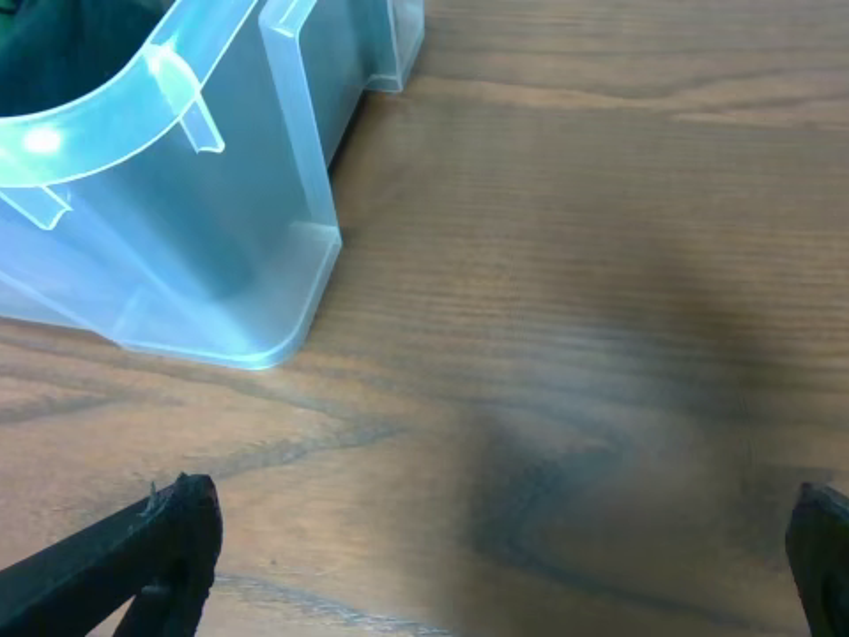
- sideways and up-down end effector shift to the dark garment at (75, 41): 15cm to the left / 8cm up.
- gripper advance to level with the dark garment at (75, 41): 15cm.
